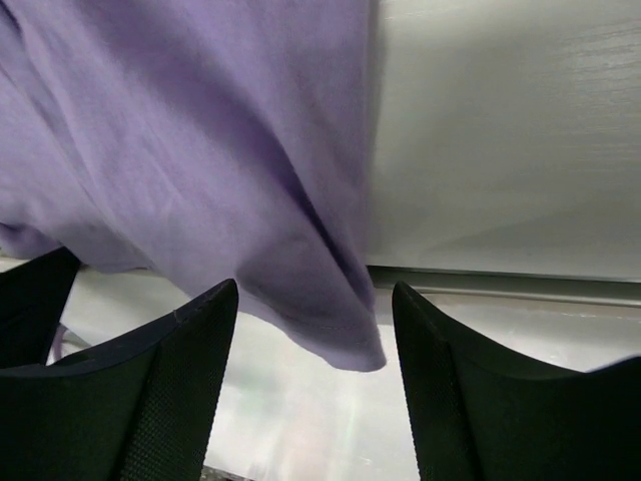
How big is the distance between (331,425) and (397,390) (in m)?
0.108

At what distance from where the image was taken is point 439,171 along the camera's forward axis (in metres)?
0.123

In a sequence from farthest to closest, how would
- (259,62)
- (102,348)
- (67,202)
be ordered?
1. (67,202)
2. (259,62)
3. (102,348)

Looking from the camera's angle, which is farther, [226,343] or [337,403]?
[337,403]

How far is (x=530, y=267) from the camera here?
13.8 centimetres

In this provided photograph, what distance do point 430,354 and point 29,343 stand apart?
21.3cm

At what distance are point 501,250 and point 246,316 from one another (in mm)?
142

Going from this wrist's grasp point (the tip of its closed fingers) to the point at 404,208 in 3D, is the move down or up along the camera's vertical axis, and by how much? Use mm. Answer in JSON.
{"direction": "up", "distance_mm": 29}

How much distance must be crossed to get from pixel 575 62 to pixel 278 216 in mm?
96

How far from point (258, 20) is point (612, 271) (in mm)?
134

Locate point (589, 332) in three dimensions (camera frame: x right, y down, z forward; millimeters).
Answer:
(97, 35, 146)

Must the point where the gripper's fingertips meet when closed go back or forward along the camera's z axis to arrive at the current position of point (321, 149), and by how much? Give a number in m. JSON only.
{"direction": "back", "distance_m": 0.024}

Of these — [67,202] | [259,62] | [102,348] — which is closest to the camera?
[102,348]

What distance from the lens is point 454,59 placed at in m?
0.098

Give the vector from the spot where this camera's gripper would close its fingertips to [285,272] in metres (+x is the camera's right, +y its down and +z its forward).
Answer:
(-0.012, -0.006, 0.004)

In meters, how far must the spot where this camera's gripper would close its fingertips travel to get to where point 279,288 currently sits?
0.018

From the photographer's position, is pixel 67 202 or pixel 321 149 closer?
pixel 321 149

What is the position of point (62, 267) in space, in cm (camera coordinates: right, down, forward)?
(-15.3, 1.7, 22.1)

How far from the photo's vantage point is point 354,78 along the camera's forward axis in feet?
0.356

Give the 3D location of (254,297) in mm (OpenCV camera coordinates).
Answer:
(-33, 25, 169)

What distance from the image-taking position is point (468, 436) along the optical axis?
69 mm

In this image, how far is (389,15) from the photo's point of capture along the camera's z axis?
9.6 cm

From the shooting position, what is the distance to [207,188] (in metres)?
0.141

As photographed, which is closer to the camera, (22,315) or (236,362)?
(22,315)

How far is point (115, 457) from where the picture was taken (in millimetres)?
68

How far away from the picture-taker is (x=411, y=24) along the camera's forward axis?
96 mm

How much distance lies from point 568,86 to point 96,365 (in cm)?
11.9
